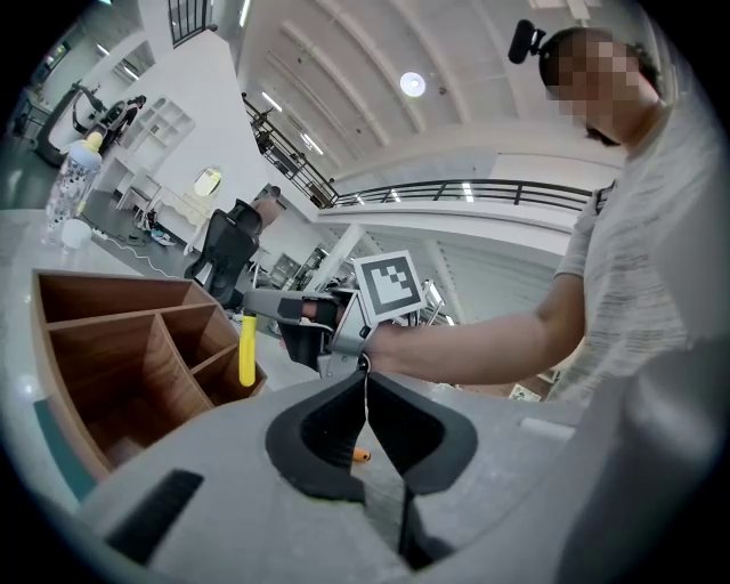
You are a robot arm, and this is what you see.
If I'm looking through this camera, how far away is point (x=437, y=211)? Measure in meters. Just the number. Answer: 2.18
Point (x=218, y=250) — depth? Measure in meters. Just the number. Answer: 1.06
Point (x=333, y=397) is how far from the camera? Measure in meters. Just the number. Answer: 0.07
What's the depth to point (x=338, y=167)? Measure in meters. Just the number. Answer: 5.51
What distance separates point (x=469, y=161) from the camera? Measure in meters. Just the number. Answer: 2.87
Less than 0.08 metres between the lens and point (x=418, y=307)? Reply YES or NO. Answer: NO
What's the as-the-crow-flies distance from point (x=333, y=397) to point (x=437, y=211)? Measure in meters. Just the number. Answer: 2.60
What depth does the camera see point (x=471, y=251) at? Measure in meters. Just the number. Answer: 2.44
